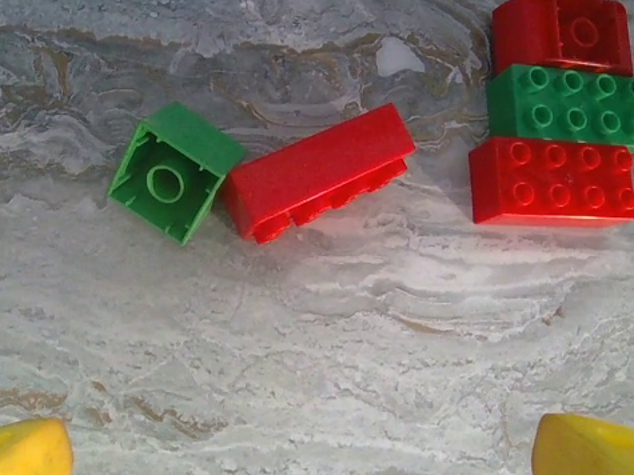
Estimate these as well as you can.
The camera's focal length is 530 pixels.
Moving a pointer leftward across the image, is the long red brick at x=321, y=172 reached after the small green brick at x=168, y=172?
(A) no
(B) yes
(A) no

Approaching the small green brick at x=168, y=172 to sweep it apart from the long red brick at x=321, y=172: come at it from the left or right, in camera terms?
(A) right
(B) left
(A) right

